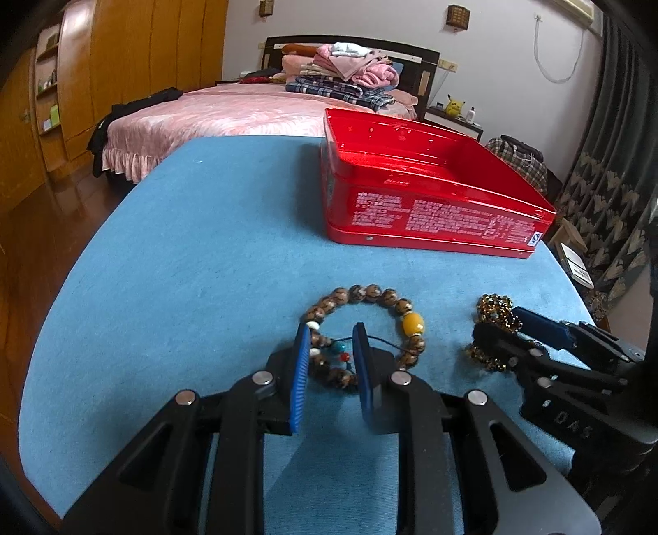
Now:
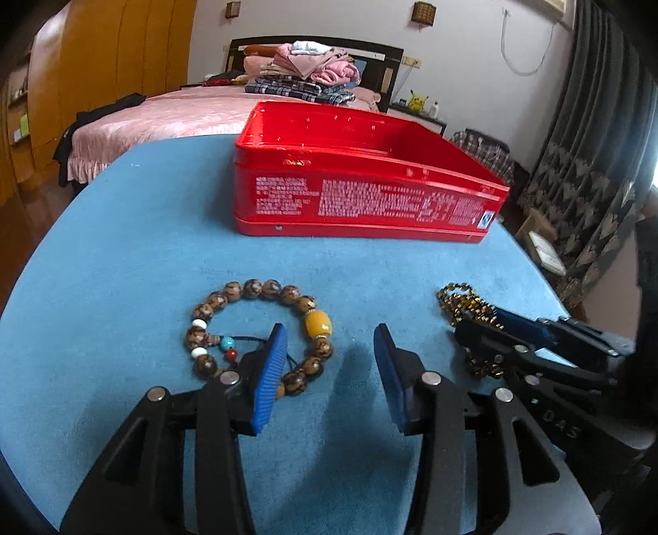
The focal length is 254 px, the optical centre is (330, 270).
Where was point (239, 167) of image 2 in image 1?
[340, 179]
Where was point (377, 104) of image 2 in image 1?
[415, 107]
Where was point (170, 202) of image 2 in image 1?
[249, 203]
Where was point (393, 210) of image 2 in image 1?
[465, 228]
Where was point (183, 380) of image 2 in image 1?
hidden
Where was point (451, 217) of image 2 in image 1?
[509, 235]
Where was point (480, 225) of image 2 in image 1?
[530, 243]
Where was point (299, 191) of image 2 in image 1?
[394, 207]
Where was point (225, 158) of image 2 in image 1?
[295, 162]
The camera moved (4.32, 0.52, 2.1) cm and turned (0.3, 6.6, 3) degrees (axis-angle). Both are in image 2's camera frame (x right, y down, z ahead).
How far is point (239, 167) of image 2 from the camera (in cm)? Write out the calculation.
Same point in image 1: (340, 179)
Lens distortion: too large to triangulate
Estimated depth ≈ 14.2 cm
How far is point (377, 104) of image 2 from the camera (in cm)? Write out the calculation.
Same point in image 1: (415, 107)
Lens distortion: too large to triangulate
Estimated depth ≈ 185.9 cm
